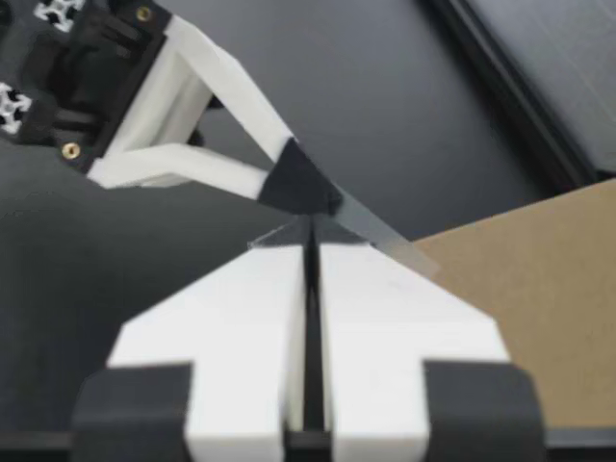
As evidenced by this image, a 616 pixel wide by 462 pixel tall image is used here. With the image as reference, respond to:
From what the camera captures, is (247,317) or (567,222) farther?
(567,222)

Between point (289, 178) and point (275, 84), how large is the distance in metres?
0.257

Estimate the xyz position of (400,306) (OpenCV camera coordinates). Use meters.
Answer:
(0.011, 0.008, 0.073)

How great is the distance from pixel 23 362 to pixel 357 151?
24.7cm

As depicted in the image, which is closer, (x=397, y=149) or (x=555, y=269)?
(x=555, y=269)

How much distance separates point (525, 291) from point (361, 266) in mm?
183

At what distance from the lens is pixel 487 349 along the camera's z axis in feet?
0.205

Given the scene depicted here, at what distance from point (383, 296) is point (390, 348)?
0.013 m

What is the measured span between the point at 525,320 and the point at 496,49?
26.8 centimetres

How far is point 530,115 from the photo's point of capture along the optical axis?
0.412 metres

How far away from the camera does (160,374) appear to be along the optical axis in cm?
6.1

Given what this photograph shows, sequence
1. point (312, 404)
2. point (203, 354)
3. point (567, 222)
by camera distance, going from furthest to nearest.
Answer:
point (312, 404), point (567, 222), point (203, 354)

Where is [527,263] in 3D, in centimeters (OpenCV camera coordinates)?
(9.3, 1.0, 25.6)

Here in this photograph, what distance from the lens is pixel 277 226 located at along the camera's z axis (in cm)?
39.1

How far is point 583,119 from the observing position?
402 millimetres

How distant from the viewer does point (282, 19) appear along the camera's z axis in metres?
0.483

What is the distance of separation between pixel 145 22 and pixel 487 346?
19.1 centimetres

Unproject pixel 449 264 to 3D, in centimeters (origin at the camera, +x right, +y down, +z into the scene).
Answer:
(6.0, 1.0, 25.7)

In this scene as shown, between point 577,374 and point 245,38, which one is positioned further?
point 245,38

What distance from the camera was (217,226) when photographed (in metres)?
0.389

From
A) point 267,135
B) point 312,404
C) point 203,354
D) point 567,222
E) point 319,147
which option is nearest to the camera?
point 203,354

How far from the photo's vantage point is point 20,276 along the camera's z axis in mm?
362

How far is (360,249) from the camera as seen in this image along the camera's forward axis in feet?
0.318
